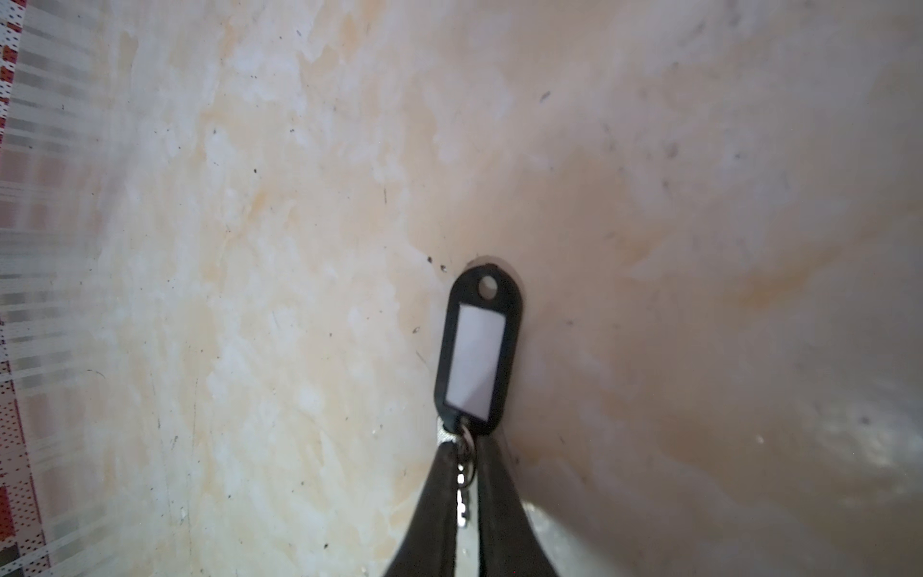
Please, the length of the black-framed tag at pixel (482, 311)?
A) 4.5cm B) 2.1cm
A
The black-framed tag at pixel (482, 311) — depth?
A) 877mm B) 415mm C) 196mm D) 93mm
D
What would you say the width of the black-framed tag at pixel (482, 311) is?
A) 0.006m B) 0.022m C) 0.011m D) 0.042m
B
